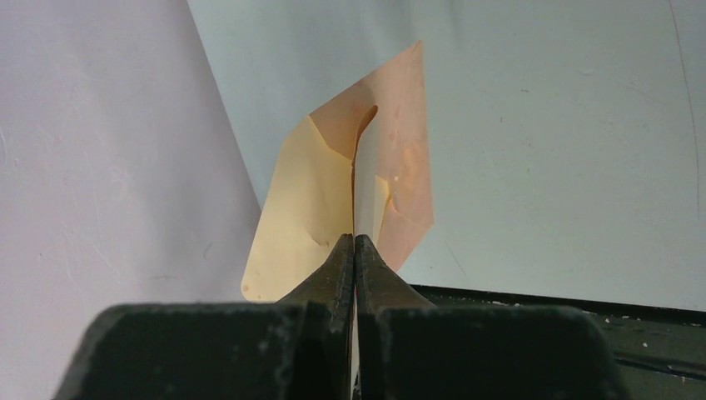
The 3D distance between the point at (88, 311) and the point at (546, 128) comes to 70.4 centimeters.
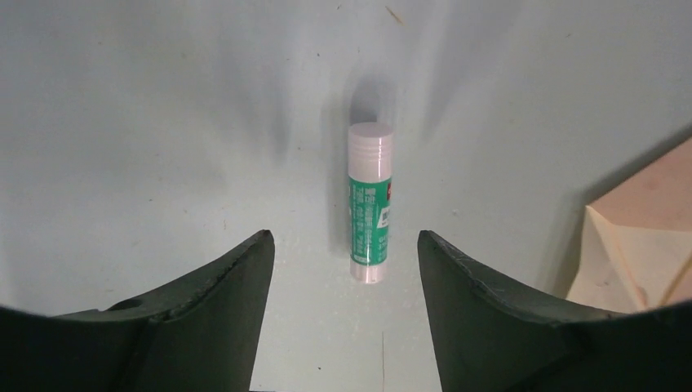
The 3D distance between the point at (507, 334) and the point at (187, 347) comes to 6.1 centimeters.
